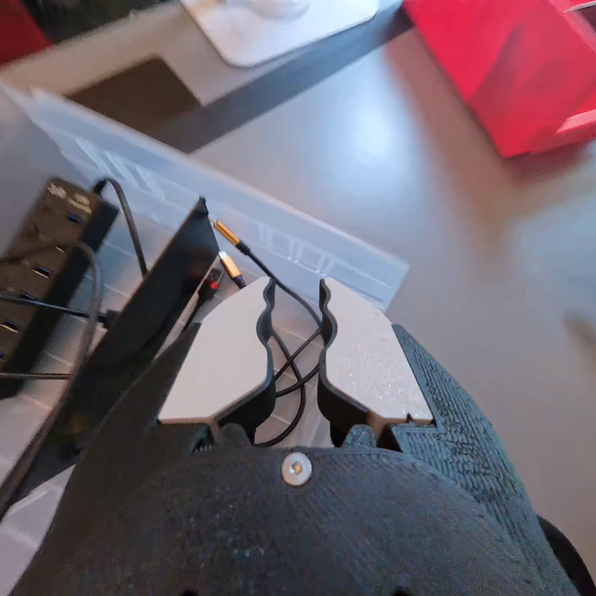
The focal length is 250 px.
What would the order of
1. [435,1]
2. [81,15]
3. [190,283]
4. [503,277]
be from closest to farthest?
1. [190,283]
2. [503,277]
3. [435,1]
4. [81,15]

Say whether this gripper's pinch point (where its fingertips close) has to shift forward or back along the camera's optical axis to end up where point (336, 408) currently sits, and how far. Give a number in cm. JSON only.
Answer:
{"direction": "back", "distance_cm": 7.3}

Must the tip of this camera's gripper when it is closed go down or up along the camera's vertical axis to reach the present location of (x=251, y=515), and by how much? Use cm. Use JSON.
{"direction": "down", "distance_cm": 4.7}

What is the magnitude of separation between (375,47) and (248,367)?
43.2 cm

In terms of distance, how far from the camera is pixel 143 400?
0.066 metres

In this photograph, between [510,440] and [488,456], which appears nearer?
[488,456]

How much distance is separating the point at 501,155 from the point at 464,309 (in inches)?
7.63

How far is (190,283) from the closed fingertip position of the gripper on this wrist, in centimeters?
10.8

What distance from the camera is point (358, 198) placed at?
26.7 centimetres

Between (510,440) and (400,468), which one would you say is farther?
(510,440)

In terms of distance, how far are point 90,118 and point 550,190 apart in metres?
0.436

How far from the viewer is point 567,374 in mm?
239

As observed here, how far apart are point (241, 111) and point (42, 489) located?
1.195ft

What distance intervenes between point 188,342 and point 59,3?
2.104 metres

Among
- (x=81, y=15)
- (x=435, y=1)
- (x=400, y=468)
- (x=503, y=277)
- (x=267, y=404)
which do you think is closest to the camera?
(x=400, y=468)

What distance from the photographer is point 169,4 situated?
1.012 feet

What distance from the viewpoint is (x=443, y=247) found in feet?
0.855

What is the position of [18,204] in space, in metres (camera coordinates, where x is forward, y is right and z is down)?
(0.188, -0.210, -0.070)

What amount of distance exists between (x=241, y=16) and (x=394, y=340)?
1.427 feet

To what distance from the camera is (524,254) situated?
0.265 meters

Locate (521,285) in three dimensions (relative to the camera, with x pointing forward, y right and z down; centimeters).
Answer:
(25.7, 22.9, -1.3)

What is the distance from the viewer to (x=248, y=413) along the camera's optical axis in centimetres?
6.9

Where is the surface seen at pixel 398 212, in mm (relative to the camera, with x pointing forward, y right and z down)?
(266, 107, -91)

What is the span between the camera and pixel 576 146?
0.996 feet

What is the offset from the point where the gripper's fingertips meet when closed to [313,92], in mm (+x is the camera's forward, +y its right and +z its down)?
(150, 18, -233)

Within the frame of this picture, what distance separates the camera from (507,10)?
9.19 inches

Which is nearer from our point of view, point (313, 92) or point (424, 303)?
point (424, 303)
